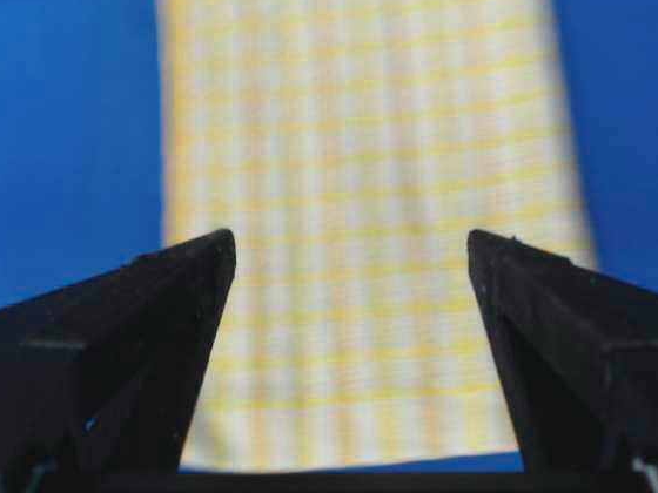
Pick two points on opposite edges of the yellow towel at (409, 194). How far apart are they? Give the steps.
True size ~ 14.0 cm
Opposite edges: (167, 201), (576, 190)
Size in pixels = sqrt((576 - 167)**2 + (201 - 190)**2) = 409 px
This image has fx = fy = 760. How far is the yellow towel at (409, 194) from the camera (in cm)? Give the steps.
Depth = focal length * true size / size in pixels = 760 * 14.0 / 409 = 26.0 cm
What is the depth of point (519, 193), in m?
0.251
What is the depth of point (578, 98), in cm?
25.6
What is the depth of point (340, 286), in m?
0.253
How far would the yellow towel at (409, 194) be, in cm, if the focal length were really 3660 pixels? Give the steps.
Depth = focal length * true size / size in pixels = 3660 * 14.0 / 409 = 125.3 cm
